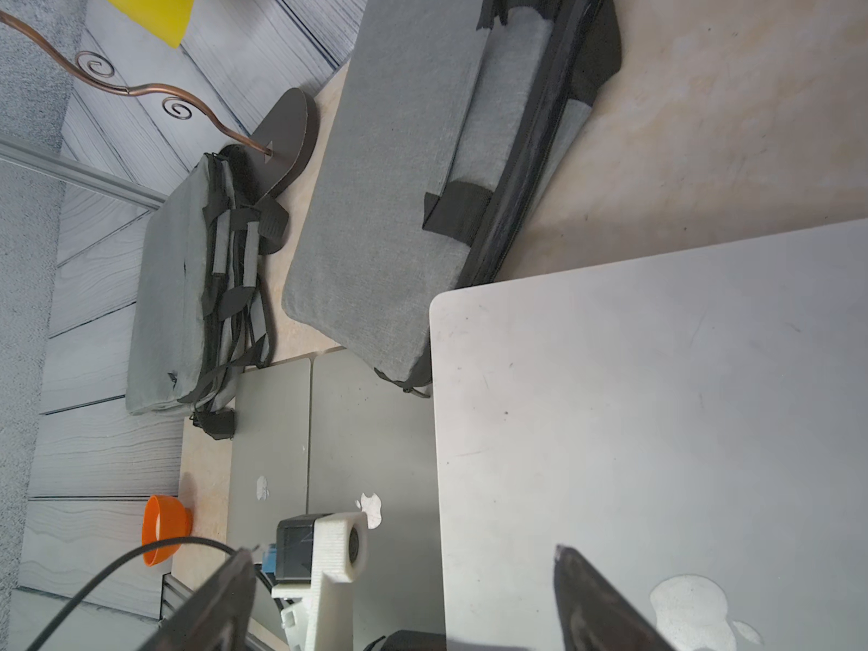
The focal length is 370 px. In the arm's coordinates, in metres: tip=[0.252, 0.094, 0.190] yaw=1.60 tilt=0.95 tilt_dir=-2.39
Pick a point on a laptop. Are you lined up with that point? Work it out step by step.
Laptop: pixel (682, 423)
Going straight down, the gripper lands at: (560, 492)
Error right in the picture: about 0.046 m
Error up in the picture: about 0.030 m
Picture right, in the arm's axes = (cos(yaw), sin(yaw)) = (cos(1.60), sin(1.60)) = (-0.029, 1.000)
Picture up, in the arm's axes = (-sin(yaw), cos(yaw)) = (-1.000, -0.029)
Move = error right * picture right + error up * picture up = 0.046 * (-0.029, 1.000) + 0.030 * (-1.000, -0.029) = (-0.031, 0.045) m
New position = tip + move = (0.252, 0.094) + (-0.031, 0.045) = (0.221, 0.139) m
Length of the move = sqrt((-0.031)^2 + 0.045^2) = 0.055 m
Lined up (within 0.02 m)? 0.055 >= 0.02, so no
